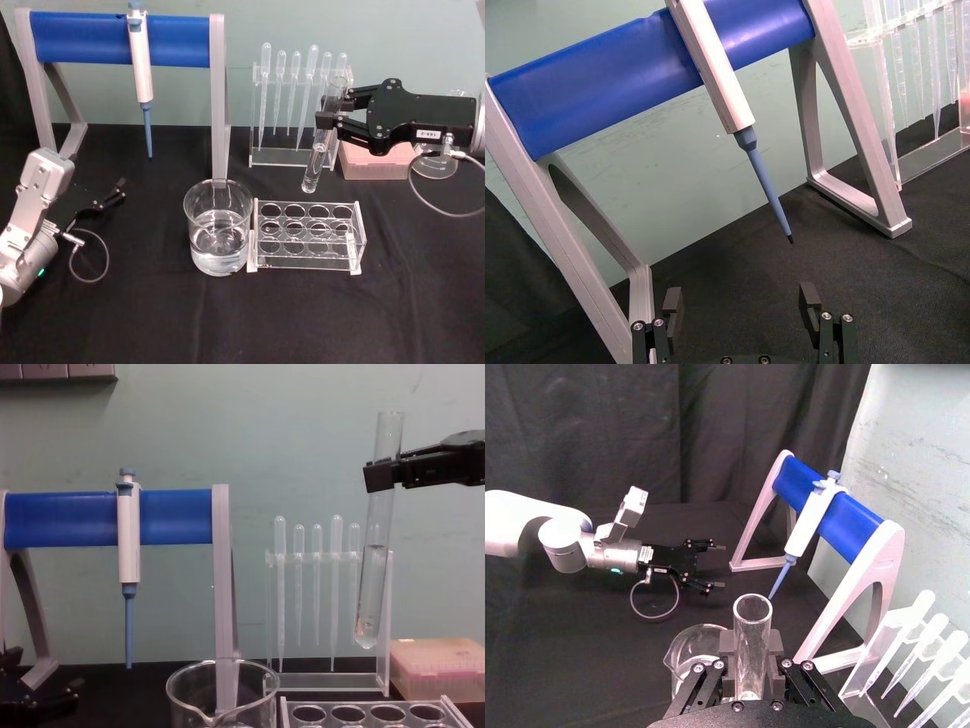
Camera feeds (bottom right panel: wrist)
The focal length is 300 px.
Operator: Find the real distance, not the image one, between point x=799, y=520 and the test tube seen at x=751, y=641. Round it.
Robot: 34 centimetres.
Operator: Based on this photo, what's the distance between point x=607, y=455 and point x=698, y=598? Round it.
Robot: 47 centimetres.
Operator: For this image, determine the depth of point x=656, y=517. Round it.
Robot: 86 centimetres.
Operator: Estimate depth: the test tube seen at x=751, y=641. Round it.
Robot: 13 centimetres.
